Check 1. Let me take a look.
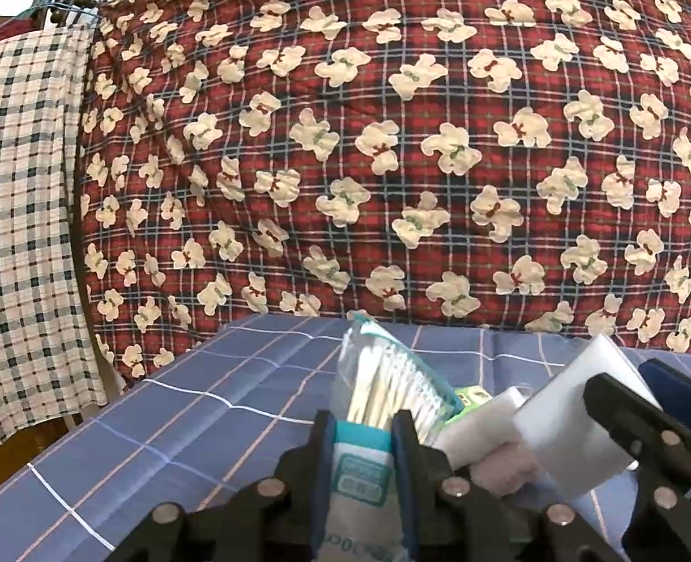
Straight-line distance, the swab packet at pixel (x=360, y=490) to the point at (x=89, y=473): 9.8in.
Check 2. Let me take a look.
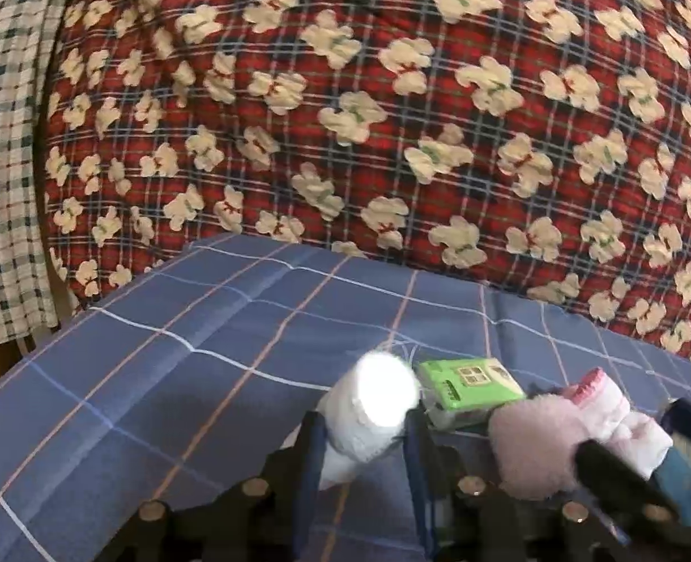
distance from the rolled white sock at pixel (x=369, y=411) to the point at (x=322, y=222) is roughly 15.4in
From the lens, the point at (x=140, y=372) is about 8.2in away.
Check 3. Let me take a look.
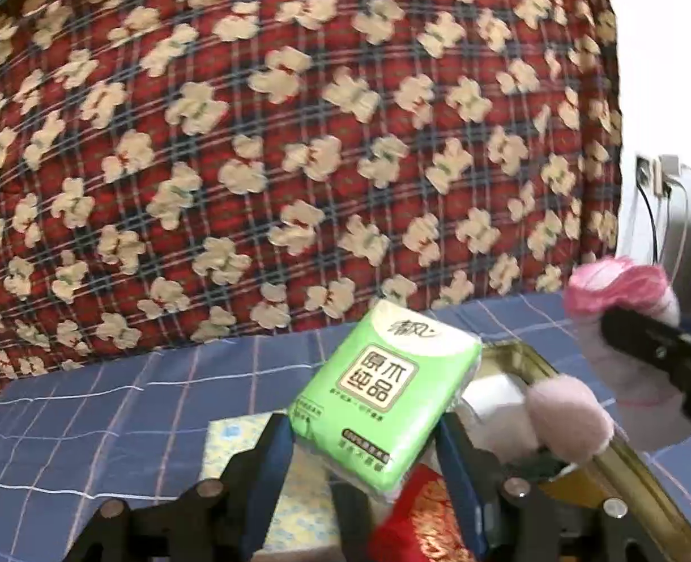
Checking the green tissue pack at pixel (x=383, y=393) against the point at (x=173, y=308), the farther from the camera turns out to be the point at (x=173, y=308).
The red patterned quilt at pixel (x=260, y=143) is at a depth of 15.9in.
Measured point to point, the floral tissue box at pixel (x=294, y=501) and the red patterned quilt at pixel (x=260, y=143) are 15.3in apart.
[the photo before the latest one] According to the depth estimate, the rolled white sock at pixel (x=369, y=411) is 4.0in from the camera.
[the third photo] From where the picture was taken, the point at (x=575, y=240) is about 22.2in away.
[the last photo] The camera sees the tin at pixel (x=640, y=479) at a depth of 6.1in.
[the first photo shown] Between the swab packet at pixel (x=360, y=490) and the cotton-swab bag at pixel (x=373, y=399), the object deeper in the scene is the cotton-swab bag.
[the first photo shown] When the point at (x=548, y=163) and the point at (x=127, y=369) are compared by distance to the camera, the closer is the point at (x=548, y=163).
